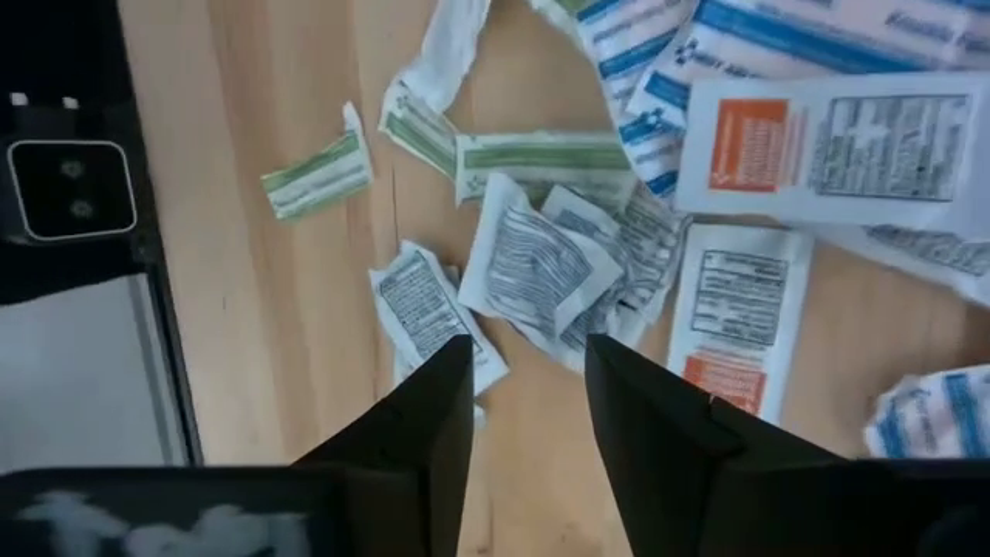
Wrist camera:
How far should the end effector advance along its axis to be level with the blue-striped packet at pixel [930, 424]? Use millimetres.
8 millimetres.
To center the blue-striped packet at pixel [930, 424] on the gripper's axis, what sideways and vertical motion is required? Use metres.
0.099 metres right / 0.022 metres down.
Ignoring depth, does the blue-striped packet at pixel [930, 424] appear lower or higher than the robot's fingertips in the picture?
Lower.
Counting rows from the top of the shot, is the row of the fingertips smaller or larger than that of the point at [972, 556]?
Smaller.
